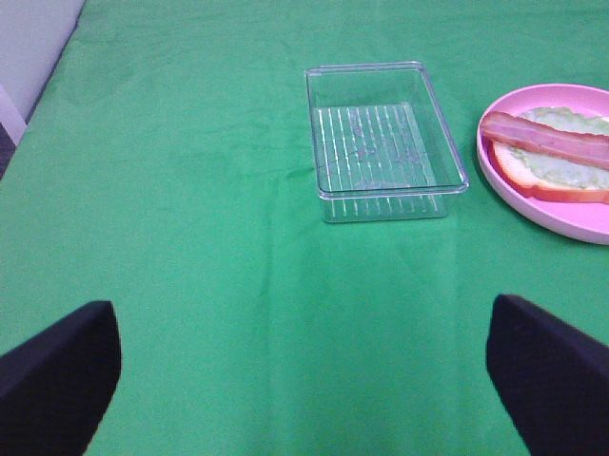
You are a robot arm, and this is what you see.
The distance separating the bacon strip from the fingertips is forty-four centimetres.
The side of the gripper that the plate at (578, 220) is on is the right.
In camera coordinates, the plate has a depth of forty-four centimetres.
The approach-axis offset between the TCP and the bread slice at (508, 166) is thirty-four centimetres.
